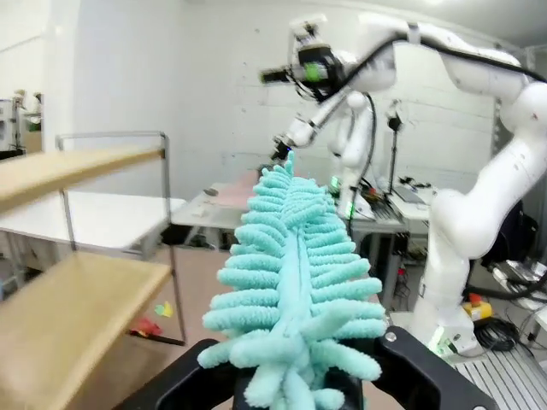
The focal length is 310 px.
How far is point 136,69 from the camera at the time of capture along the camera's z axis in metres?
2.018

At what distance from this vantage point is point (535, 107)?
43.2 cm

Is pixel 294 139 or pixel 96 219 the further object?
pixel 294 139

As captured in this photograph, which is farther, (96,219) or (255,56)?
(255,56)

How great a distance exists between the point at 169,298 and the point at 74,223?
2.341ft

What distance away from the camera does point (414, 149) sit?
298.8cm

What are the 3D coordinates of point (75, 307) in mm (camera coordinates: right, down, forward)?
(-259, 110, 321)

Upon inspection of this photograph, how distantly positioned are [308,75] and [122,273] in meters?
0.456

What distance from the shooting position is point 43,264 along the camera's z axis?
5.707ft

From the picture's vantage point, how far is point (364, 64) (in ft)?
1.783

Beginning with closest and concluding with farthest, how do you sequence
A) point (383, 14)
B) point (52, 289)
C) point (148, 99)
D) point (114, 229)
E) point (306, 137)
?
point (52, 289)
point (114, 229)
point (306, 137)
point (148, 99)
point (383, 14)

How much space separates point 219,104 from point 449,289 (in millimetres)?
2892

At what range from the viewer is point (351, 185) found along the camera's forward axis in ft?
5.421

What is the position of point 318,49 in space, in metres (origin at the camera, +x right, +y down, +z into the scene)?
(0.069, -0.308, 0.496)

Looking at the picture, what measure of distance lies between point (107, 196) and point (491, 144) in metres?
3.763

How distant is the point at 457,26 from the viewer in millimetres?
2694

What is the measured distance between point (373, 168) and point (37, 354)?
2.562 metres

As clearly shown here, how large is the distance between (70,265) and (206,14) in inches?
124.77

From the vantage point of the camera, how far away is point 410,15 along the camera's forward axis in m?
2.676

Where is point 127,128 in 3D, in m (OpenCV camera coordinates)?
(-1.144, -0.693, 2.058)

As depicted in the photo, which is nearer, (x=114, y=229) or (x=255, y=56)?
(x=114, y=229)

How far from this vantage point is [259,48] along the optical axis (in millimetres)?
2770

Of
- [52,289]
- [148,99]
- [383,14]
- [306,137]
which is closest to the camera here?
[52,289]
